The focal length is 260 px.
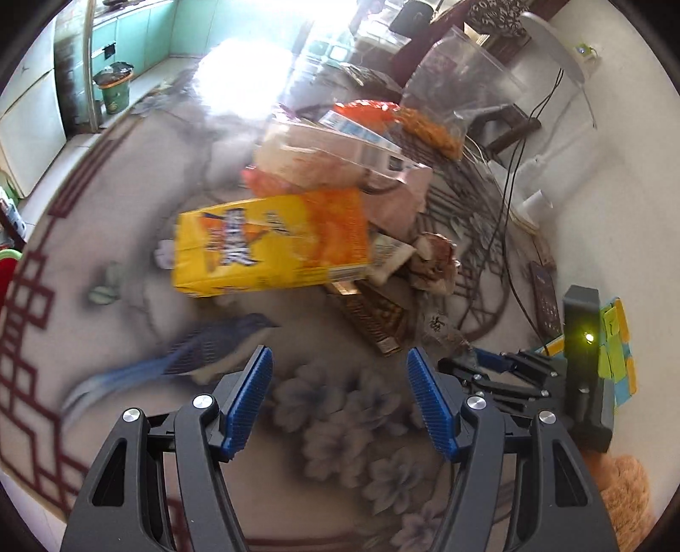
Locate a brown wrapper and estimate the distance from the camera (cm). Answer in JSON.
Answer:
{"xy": [372, 316], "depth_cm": 22.1}

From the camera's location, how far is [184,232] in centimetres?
15.4

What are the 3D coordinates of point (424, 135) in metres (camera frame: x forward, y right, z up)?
(0.427, 0.162, 0.291)

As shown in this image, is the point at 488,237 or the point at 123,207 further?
the point at 488,237

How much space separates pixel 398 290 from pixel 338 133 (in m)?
0.16

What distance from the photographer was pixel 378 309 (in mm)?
223

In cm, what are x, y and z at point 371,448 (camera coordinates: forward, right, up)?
(18.7, 2.5, -13.7)

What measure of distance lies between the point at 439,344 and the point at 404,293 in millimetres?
66

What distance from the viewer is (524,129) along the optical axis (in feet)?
1.79

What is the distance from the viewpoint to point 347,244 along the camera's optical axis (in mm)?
163

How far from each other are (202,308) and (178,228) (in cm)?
6.4

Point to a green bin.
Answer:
(112,87)

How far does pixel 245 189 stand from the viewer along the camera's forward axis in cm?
23.7

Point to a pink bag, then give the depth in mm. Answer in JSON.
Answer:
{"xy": [397, 191], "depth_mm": 207}

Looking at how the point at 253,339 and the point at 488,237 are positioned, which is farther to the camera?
the point at 488,237

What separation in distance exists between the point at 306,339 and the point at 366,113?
1.077 ft

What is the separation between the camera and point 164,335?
16.0cm

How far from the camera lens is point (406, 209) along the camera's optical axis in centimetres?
22.9

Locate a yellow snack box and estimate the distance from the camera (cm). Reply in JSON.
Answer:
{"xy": [271, 244], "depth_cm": 15.9}

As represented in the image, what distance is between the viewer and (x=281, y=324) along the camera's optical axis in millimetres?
202

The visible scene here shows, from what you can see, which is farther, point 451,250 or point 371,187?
point 451,250

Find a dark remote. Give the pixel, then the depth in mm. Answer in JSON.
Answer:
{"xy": [546, 297], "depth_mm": 401}
